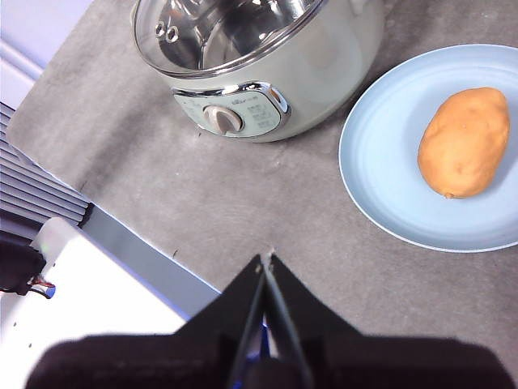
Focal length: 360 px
### Which has fewer pixel columns between it and the image's left edge: the potato or the steamer?
the steamer

### If the items were listed from top to bottom as they appear in the image, would the potato come after the steamer?
yes

### If a tool sweeps the steamer leftward in the camera image, does the steamer get closer to the potato?
no

### Trimming the picture strip by strip from its bottom, does the steamer survive longer than the potato?
yes

### If this photo were rotated 180 degrees, which side would the plate near (380, 179) be on, right or left?
left

